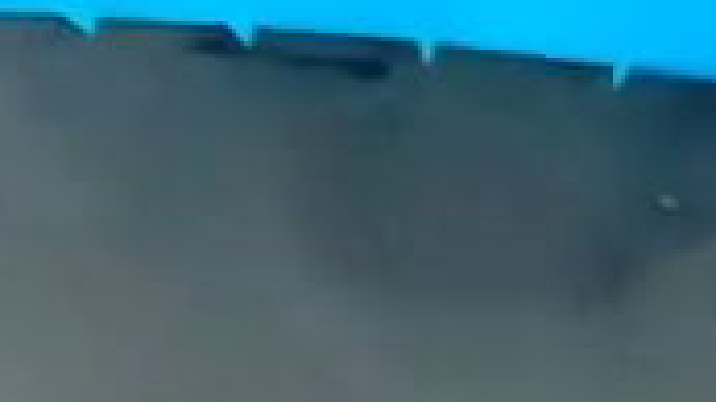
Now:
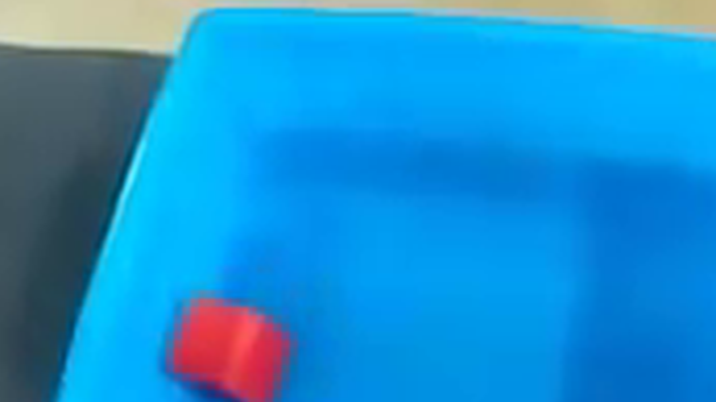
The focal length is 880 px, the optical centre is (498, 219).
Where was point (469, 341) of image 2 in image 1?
out of view
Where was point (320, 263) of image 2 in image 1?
out of view
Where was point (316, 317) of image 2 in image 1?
out of view
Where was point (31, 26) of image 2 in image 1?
out of view
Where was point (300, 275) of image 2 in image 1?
out of view
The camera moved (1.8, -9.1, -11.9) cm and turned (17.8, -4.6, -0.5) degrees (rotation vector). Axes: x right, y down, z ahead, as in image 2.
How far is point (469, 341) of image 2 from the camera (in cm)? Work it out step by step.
Match in image 1: out of view, so can't triangulate
Depth ≈ 31.3 cm
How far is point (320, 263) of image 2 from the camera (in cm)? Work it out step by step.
Match in image 1: out of view, so can't triangulate
Depth ≈ 33.0 cm
